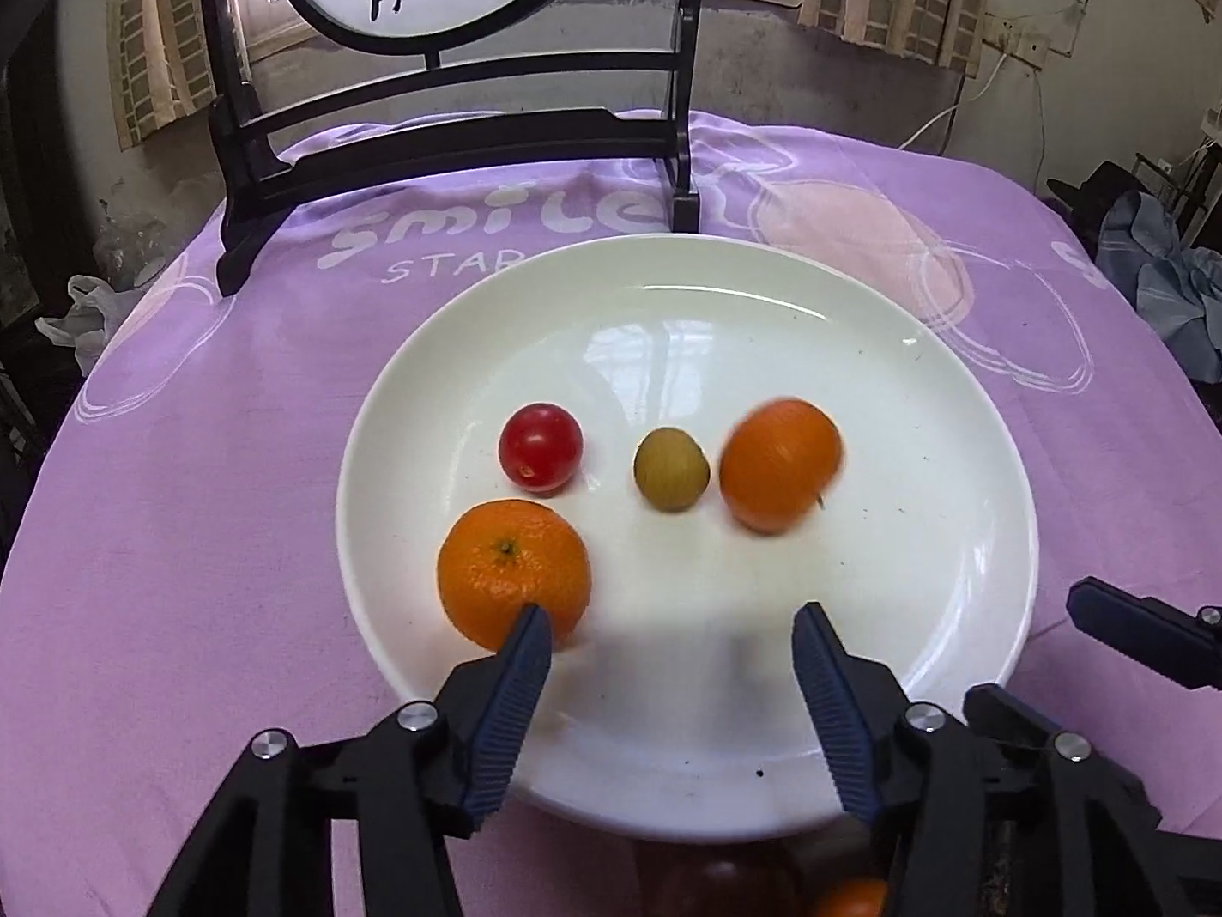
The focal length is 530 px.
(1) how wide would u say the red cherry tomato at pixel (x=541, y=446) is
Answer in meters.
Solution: 0.030 m
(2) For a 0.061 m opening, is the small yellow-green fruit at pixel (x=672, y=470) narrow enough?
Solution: yes
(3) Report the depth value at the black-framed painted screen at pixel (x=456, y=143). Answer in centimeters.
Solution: 29.7 cm
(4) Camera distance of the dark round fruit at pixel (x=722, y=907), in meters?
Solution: 0.095 m
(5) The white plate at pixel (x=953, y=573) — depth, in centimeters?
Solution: 17.6 cm
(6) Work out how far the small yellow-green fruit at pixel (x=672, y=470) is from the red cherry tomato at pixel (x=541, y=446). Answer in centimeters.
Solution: 4.4 cm
